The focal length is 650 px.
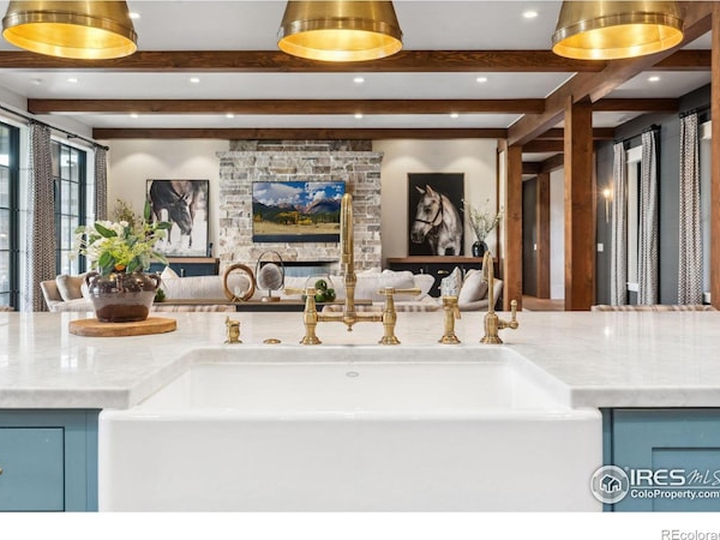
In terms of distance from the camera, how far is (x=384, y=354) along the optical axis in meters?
1.49

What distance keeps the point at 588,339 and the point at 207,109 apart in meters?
6.74

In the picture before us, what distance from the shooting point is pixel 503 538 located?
2.99 feet

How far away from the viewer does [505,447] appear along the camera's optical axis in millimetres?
1010

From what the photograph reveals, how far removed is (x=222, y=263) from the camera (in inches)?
383

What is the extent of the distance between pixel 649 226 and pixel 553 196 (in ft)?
14.7

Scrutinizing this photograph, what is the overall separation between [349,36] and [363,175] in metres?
7.88

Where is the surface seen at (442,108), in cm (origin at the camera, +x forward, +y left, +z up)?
(769, -97, 191)

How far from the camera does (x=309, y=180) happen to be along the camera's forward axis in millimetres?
9665

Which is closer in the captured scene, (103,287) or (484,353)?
(484,353)

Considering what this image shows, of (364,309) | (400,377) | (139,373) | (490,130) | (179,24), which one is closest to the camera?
(139,373)

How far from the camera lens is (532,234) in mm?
13142

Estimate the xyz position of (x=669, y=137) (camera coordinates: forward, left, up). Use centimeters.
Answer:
(771, -365, 157)

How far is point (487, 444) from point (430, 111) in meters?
7.08

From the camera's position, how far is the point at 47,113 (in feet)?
24.9

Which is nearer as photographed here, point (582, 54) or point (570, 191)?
point (582, 54)

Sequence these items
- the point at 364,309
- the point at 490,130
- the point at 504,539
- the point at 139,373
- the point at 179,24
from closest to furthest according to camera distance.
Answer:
the point at 504,539
the point at 139,373
the point at 364,309
the point at 179,24
the point at 490,130

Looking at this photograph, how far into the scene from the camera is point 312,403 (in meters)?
1.50

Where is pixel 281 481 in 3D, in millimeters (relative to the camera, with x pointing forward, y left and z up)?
(1011, 122, -330)

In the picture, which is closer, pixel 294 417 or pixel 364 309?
pixel 294 417

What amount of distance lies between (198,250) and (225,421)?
9.19 metres

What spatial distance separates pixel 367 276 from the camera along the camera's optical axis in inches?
218

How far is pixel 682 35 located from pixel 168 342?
5.13 feet
